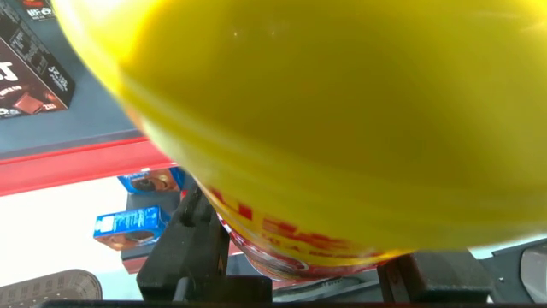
### Find the real distance, not the image one, between point x=15, y=132 and point x=102, y=110. Reply in plain English.
The distance of point x=15, y=132 from point x=102, y=110 is about 8.6cm.

### the camera and point x=71, y=166 more than 15cm apart?
Yep

### Distance of point x=30, y=62 from the lens? Reply in plain English.
The camera is separated from point x=30, y=62 by 25.3cm.

### Is point x=55, y=154 less than 50cm out from the lens?
Yep

